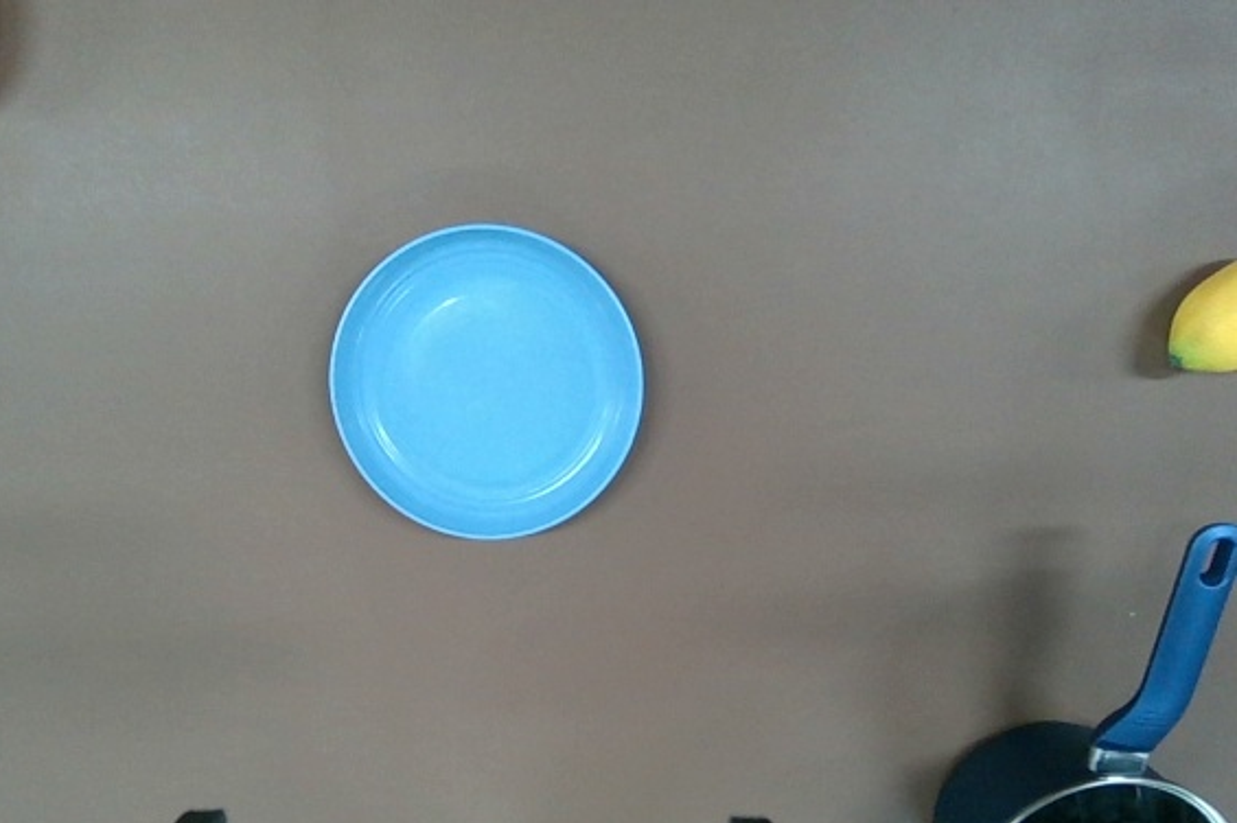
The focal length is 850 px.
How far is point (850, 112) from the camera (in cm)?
50.8
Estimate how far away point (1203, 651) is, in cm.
49.7
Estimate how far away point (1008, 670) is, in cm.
60.4
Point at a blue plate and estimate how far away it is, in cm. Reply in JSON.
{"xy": [484, 351], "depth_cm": 54.6}
